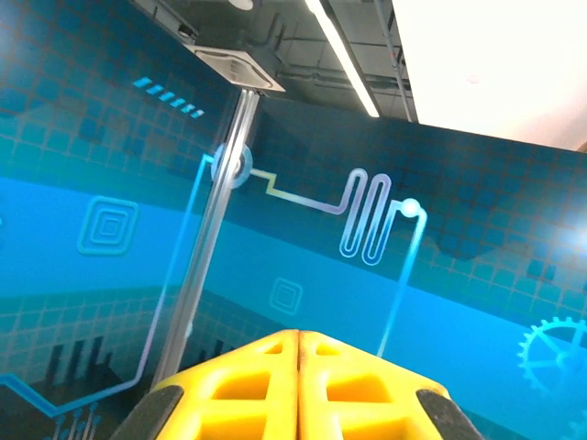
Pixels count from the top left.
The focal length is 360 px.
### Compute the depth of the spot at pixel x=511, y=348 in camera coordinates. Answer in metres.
0.659 metres.

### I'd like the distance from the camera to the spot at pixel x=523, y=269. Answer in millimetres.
662 millimetres.

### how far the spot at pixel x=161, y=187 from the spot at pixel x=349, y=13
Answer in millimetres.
2266 millimetres.

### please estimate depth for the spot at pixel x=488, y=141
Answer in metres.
0.705 metres.

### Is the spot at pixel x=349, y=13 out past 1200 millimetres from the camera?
Yes.

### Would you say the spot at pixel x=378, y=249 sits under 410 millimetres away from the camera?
No.

